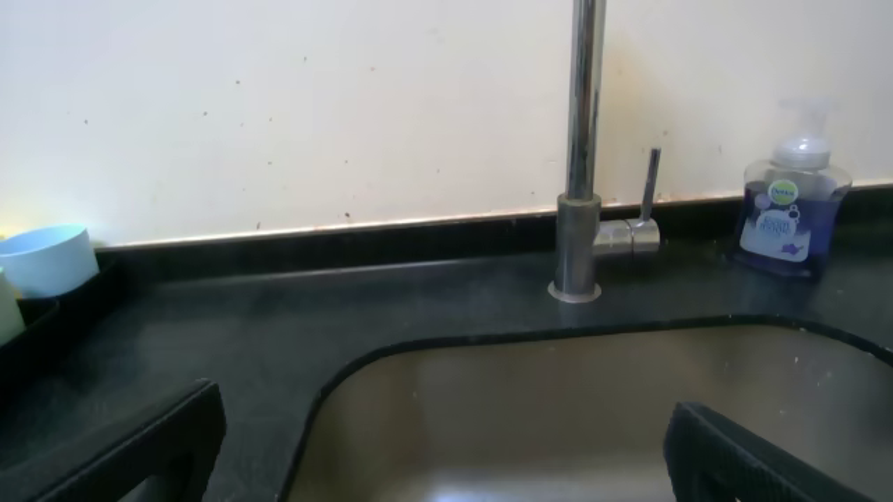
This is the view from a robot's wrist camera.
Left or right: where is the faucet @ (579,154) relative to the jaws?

right

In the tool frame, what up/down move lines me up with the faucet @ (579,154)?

0.031 m down

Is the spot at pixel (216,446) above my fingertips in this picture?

no

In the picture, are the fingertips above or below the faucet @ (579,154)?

below

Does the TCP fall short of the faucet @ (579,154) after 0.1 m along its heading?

yes

